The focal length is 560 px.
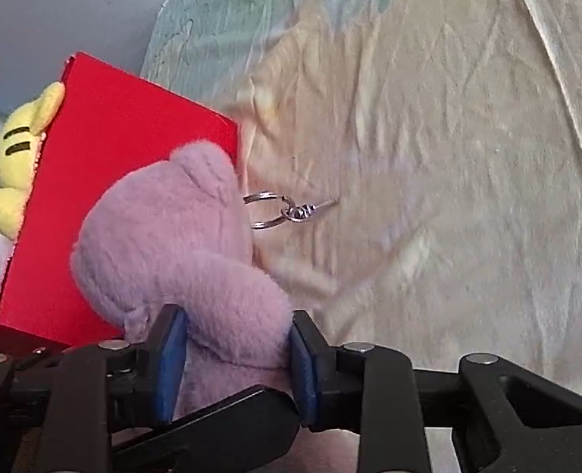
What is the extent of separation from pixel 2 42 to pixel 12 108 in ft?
0.66

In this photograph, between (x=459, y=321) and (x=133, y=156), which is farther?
(x=133, y=156)

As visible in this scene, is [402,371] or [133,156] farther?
[133,156]

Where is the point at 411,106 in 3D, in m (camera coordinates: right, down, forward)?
(0.054, -0.056, 0.240)

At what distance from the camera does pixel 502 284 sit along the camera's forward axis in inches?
6.91

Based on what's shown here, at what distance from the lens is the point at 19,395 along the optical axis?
0.08 m

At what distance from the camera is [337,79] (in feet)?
0.99

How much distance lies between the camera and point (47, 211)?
0.28 metres

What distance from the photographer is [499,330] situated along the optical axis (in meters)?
0.17

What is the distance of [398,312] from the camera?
8.31 inches

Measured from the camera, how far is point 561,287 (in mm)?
156

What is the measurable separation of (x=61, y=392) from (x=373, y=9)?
0.27 m

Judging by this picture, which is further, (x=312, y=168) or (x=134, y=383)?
(x=312, y=168)

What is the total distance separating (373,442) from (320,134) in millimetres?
245

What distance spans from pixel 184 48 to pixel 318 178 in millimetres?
371

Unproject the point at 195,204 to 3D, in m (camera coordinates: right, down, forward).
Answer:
(-0.028, -0.010, 0.167)

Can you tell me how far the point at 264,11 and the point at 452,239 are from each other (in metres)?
0.30

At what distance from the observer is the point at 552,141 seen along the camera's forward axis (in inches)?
6.79

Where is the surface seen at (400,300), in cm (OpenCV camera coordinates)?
(4.2, 2.5, 21.3)

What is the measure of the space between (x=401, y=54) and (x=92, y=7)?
686 millimetres

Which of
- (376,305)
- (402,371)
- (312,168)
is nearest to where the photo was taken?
(402,371)

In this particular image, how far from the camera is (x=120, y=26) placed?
817mm

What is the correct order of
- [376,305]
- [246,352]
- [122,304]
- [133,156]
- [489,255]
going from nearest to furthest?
[246,352] → [122,304] → [489,255] → [376,305] → [133,156]
